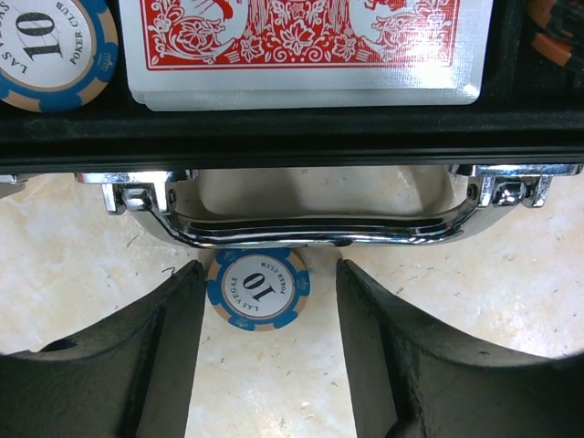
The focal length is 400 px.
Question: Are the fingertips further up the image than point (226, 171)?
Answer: no

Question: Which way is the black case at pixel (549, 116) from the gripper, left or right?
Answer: right

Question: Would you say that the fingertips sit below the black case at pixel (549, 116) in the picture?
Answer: yes

